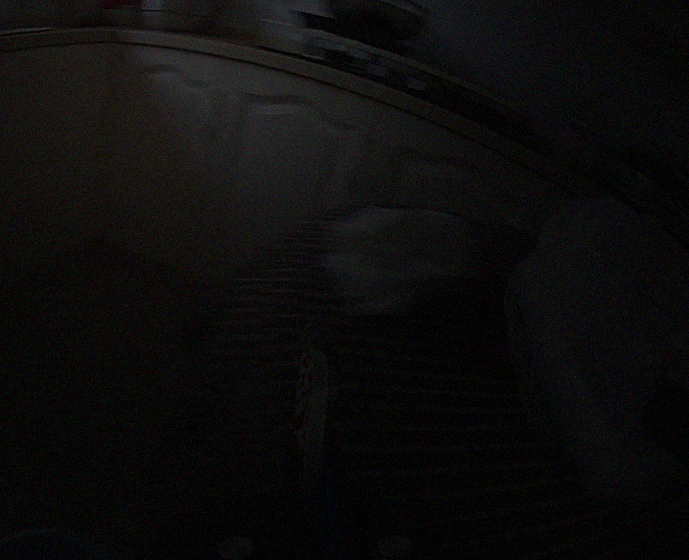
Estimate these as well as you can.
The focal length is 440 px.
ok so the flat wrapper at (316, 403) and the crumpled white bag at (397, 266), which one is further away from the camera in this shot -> The crumpled white bag
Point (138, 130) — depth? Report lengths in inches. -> 44.1 inches
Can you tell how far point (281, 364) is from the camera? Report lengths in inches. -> 7.9 inches
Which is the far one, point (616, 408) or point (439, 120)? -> Point (439, 120)
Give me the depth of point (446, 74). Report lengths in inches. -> 38.4 inches
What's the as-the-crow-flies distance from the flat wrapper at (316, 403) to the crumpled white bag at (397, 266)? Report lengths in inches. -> 5.5 inches
